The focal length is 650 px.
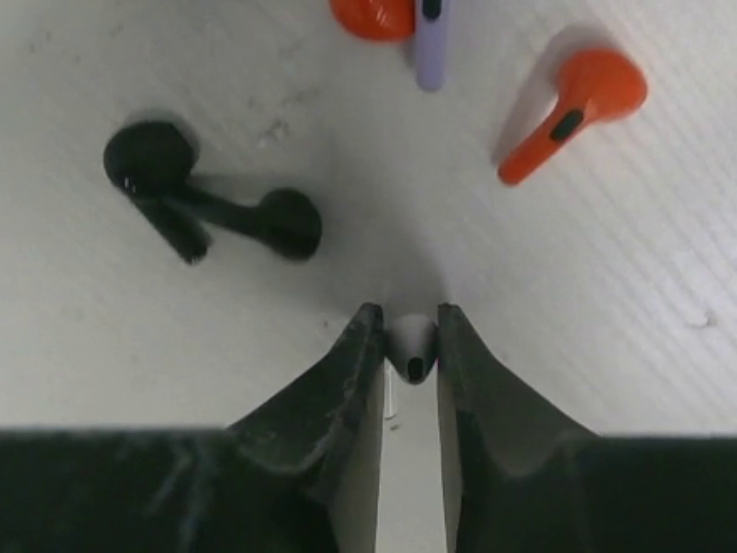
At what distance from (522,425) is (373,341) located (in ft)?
0.141

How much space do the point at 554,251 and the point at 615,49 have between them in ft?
0.148

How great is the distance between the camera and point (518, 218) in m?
0.138

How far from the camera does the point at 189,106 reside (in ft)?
0.425

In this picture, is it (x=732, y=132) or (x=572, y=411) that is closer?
(x=732, y=132)

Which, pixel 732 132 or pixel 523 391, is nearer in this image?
pixel 523 391

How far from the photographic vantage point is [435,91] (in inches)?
4.87

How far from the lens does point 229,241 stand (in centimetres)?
14.6

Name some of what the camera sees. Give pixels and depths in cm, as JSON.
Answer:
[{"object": "white earbud", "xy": [413, 341], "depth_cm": 14.0}]

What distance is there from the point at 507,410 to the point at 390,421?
0.092 m

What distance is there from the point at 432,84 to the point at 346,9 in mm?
21

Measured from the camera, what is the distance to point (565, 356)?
6.23 inches

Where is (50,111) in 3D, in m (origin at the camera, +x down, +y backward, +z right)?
(-0.033, -0.132, -0.063)

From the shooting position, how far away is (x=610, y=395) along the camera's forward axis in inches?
6.47

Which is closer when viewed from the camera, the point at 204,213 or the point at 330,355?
the point at 330,355

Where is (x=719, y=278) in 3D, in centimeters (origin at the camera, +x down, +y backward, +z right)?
(0.1, -14.2, 8.0)

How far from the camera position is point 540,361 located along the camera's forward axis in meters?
0.160

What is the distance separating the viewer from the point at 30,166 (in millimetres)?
140
